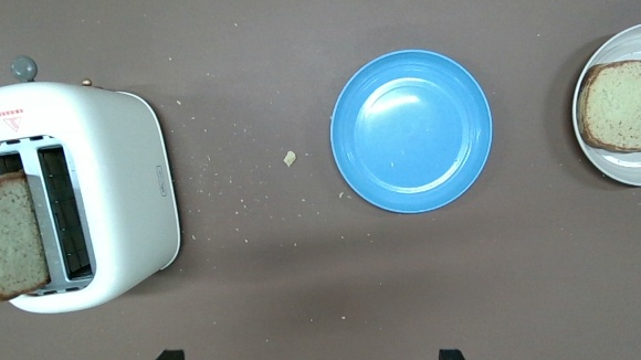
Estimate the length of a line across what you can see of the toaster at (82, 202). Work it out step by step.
True size ≈ 21.1 cm
Edges: (58, 83), (103, 301)
Size in the image = √((103 - 58)² + (301 - 83)²) = 223 px
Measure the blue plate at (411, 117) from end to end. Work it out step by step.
True size ≈ 20.0 cm
Edges: (411, 50), (411, 212)
Size in the image = 212 - 50 = 162 px
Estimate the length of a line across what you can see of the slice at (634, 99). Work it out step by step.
True size ≈ 10.9 cm
Edges: (634, 61), (634, 150)
Size in the image = 150 - 61 = 89 px
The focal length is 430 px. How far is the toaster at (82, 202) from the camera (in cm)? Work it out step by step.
Distance from the camera = focal length · true size / size in the image = 430 · 21.1 / 223 = 40.7 cm
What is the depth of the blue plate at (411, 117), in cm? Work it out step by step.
Distance from the camera = focal length · true size / size in the image = 430 · 20.0 / 162 = 53.1 cm
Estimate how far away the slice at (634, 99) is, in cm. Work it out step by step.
Distance from the camera = focal length · true size / size in the image = 430 · 10.9 / 89 = 52.7 cm
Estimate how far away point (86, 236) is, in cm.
40.3
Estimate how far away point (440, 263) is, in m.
0.572
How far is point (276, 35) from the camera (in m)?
0.534
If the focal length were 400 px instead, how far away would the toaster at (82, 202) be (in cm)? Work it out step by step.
Distance from the camera = focal length · true size / size in the image = 400 · 21.1 / 223 = 37.8 cm
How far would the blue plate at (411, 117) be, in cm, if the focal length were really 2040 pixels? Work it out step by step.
Distance from the camera = focal length · true size / size in the image = 2040 · 20.0 / 162 = 251.9 cm
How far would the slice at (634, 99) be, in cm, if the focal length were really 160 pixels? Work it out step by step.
Distance from the camera = focal length · true size / size in the image = 160 · 10.9 / 89 = 19.6 cm
